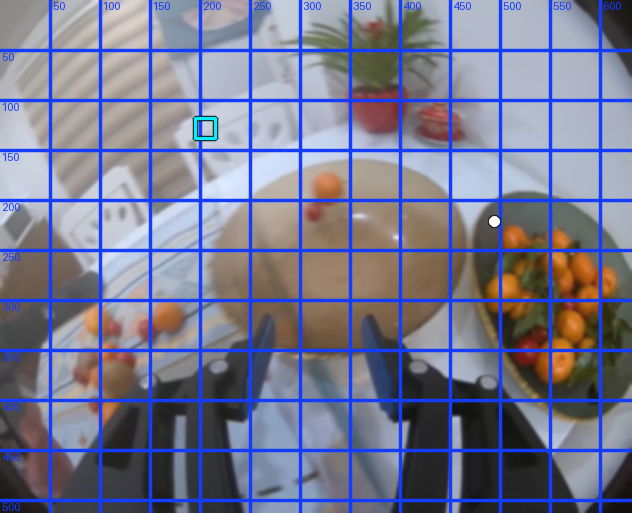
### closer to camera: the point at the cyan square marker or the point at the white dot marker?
Checking the point at the cyan square marker against the point at the white dot marker, the one with less depth is the point at the white dot marker.

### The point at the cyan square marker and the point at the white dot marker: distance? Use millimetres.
The actual distance between the point at the cyan square marker and the point at the white dot marker is close to 692 millimeters.

